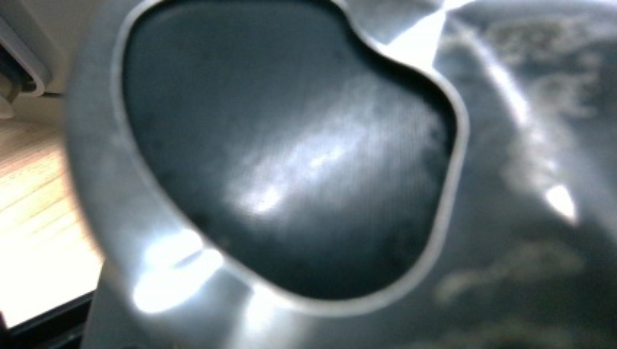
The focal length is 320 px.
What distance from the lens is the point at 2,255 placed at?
0.099 metres
